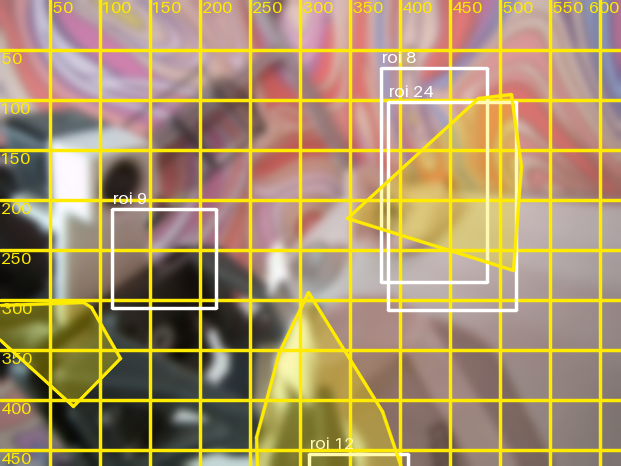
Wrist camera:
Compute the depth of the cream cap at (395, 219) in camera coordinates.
Roughly 581 millimetres.
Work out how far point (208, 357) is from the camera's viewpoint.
Roughly 176 millimetres.
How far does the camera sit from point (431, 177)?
Roughly 648 millimetres.
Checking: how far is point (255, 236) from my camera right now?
Roughly 784 millimetres.
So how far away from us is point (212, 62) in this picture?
Roughly 670 millimetres.
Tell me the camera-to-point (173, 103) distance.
Roughly 645 millimetres.
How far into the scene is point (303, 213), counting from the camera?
Roughly 830 millimetres.
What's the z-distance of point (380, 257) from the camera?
Roughly 545 millimetres.
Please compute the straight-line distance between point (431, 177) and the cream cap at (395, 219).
Roughly 149 millimetres.
